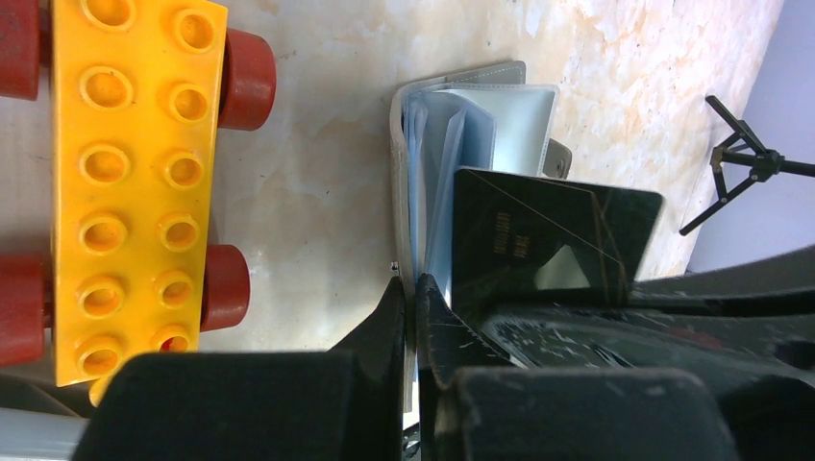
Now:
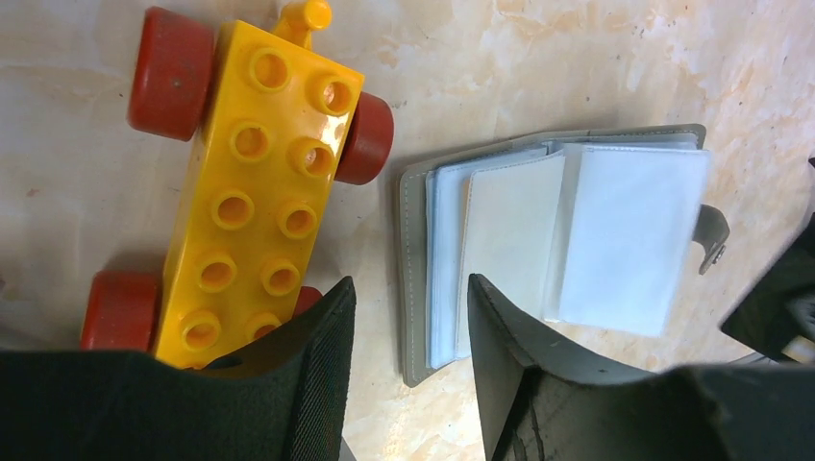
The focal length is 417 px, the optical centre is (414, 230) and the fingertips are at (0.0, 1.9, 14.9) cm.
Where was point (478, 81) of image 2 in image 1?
[370, 27]
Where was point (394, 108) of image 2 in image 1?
[281, 55]
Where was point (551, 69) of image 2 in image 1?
[446, 14]
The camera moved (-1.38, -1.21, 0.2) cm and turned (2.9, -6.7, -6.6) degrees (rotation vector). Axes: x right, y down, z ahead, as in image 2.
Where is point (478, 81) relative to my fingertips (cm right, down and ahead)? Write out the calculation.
Same point in image 1: (370, 27)
Lens distortion: small
With the camera's turn undone = (370, 27) rotated by (-2.9, 6.7, 6.6) degrees = (441, 52)
Parallax in x = 441 - 478 = -37 px
Pixels from centre = 441 - 414 = 27 px
Depth = (focal length × move right - pixels from centre × move ahead) / parallax = (417 × (-1.38) - 27 × 0.2) / (-37) = (-575.46 - 5.4) / (-37) = -580.86 / (-37) = 15.7 cm
Right of the camera = (x - centre x) × depth / focal length = (478 - 414) × 15.7 / 417 = 2.4 cm
Down from the camera = (y - centre y) × depth / focal length = (81 - 230) × 15.7 / 417 = -5.6 cm
Offset = (right, down, depth) - fingertips = (2.4, -5.6, 15.7) - (0.0, 1.9, 14.9) = (2.4, -7.5, 0.8) cm
Between the fingers? no
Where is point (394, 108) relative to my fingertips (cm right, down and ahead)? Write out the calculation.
Same point in image 1: (281, 55)
Lens distortion: small
With the camera's turn undone = (281, 55) rotated by (-2.9, 6.7, 6.6) degrees = (354, 73)
Parallax in x = 354 - 394 = -40 px
Pixels from centre = 354 - 414 = -60 px
Depth = (focal length × move right - pixels from centre × move ahead) / parallax = (417 × (-1.38) - (-60) × 0.2) / (-40) = (-575.46 - (-12)) / (-40) = -563.46 / (-40) = 14.1 cm
Right of the camera = (x - centre x) × depth / focal length = (394 - 414) × 14.1 / 417 = -0.7 cm
Down from the camera = (y - centre y) × depth / focal length = (108 - 230) × 14.1 / 417 = -4.1 cm
Offset = (right, down, depth) - fingertips = (-0.7, -4.1, 14.1) - (0.0, 1.9, 14.9) = (-0.7, -6.0, -0.8) cm
Between the fingers? no
